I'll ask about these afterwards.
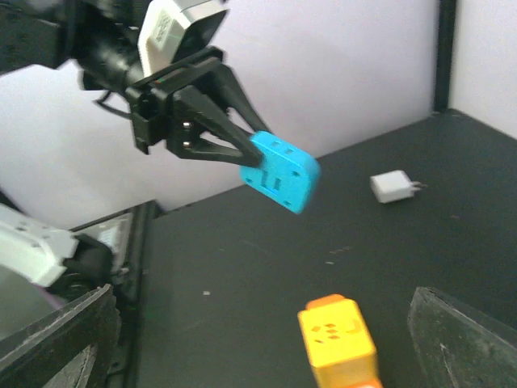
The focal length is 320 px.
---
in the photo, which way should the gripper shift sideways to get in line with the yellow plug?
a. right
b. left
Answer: a
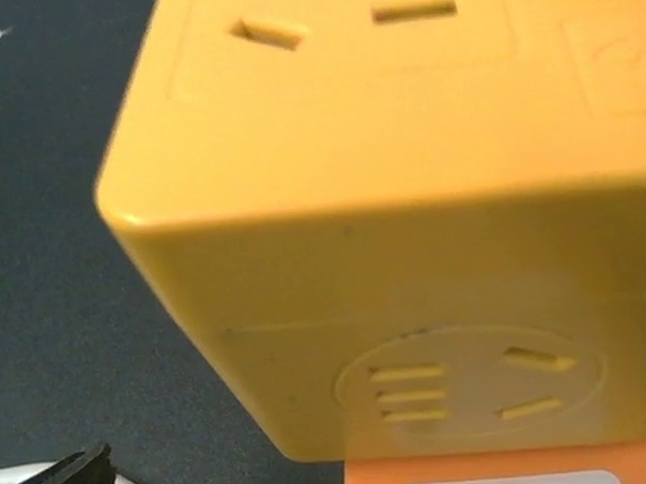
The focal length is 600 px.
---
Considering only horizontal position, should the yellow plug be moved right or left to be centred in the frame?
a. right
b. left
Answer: b
